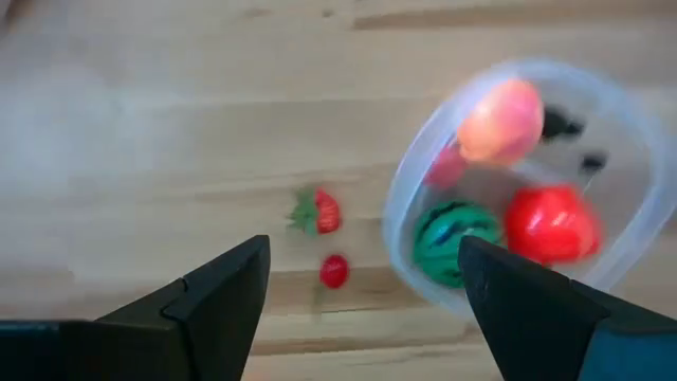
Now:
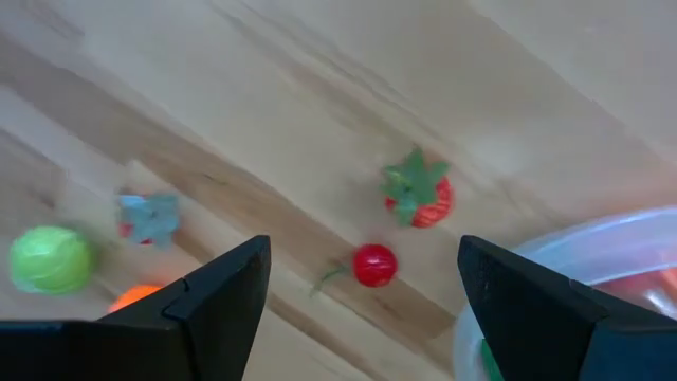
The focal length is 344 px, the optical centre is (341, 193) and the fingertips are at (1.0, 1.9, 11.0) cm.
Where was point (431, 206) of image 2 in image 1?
[322, 215]
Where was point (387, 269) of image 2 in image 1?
[342, 268]
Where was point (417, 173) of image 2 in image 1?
[304, 203]
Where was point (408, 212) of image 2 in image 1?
[313, 228]
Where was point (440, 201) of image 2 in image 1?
[325, 208]
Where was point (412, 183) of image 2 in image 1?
[306, 211]
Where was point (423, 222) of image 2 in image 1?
[327, 226]
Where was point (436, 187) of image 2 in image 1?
[316, 204]
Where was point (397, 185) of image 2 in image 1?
[301, 218]
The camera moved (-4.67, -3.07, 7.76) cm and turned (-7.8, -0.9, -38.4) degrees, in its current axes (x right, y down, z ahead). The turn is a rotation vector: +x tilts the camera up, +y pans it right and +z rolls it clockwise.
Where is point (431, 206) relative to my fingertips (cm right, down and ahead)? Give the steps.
Same point in image 1: (322, 215)
Lens distortion: small
Without the rotation = (322, 215) rotated by (7.8, 0.9, 38.4) degrees = (333, 157)
Disparity in x = 333 - 431 = -98 px
Pixels from centre = 333 - 341 = -8 px
Depth = (focal length * move right - pixels from centre * move ahead) / disparity = (344 * (-4.67) - (-8) * 7.76) / (-98) = (-1606.48 - (-62.08)) / (-98) = -1544.4 / (-98) = 15.8 cm
Right of the camera = (x - centre x) * depth / focal length = (431 - 341) * 15.8 / 344 = 4.1 cm
Down from the camera = (y - centre y) * depth / focal length = (206 - 193) * 15.8 / 344 = 0.6 cm
From the fingertips = (right, down, depth) - fingertips = (4.1, 0.6, 15.8) - (1.0, 1.9, 11.0) = (3.1, -1.3, 4.8) cm
Between the fingers? no
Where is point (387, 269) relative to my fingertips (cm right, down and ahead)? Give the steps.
Same point in image 1: (342, 268)
Lens distortion: small
Without the rotation = (342, 268) rotated by (7.8, 0.9, 38.4) degrees = (316, 210)
Disparity in x = 316 - 387 = -71 px
Pixels from centre = 316 - 341 = -25 px
Depth = (focal length * move right - pixels from centre * move ahead) / disparity = (344 * (-4.67) - (-25) * 7.76) / (-71) = (-1606.48 - (-194)) / (-71) = -1412.48 / (-71) = 19.9 cm
Right of the camera = (x - centre x) * depth / focal length = (387 - 341) * 19.9 / 344 = 2.7 cm
Down from the camera = (y - centre y) * depth / focal length = (269 - 193) * 19.9 / 344 = 4.4 cm
From the fingertips = (right, down, depth) - fingertips = (2.7, 4.4, 19.9) - (1.0, 1.9, 11.0) = (1.7, 2.5, 8.9) cm
Between the fingers? no
